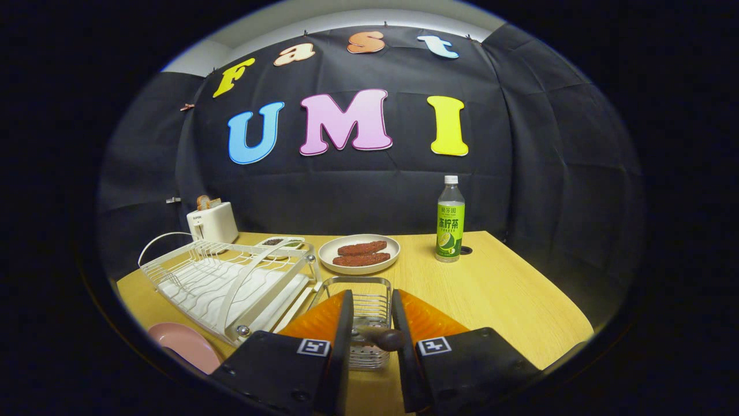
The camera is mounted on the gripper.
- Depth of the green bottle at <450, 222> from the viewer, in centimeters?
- 38.1 cm
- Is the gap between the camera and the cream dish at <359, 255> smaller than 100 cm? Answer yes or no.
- yes
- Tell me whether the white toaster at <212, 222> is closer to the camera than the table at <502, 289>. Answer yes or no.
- no
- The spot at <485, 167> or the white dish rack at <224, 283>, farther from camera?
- the spot at <485, 167>
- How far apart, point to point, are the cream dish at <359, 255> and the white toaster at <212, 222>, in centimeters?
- 48.6 cm
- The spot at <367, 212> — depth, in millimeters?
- 707 mm
